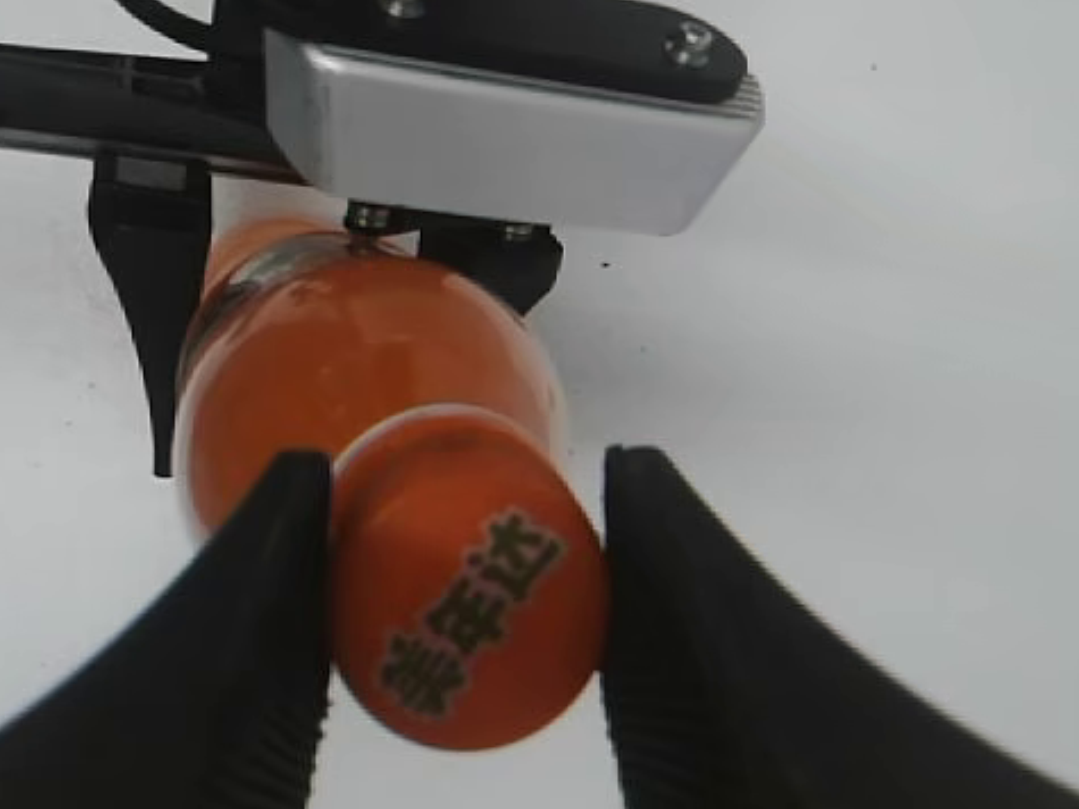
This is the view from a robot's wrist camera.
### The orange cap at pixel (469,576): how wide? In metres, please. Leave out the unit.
0.027

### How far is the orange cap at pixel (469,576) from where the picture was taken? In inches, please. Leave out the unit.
4.2

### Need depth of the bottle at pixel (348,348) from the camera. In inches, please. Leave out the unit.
6.1

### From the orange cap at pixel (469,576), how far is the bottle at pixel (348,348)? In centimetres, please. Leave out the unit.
5.6

